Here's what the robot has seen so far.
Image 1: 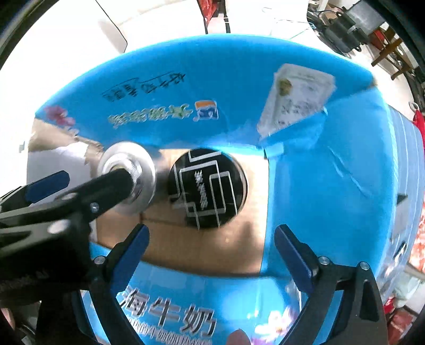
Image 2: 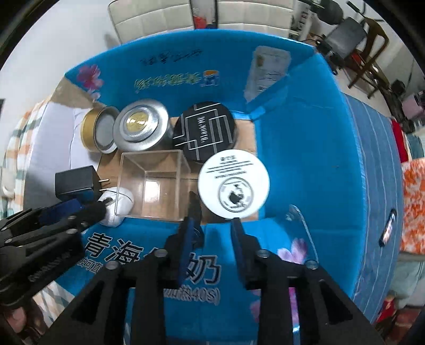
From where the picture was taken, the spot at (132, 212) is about 0.176 m away.
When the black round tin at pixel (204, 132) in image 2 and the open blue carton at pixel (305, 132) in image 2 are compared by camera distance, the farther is the black round tin.
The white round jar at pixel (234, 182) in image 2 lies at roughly 0.150 m from the camera.
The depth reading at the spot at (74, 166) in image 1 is 0.163 m.
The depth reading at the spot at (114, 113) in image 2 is 0.181 m.
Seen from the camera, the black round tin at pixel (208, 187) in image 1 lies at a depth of 0.158 m.
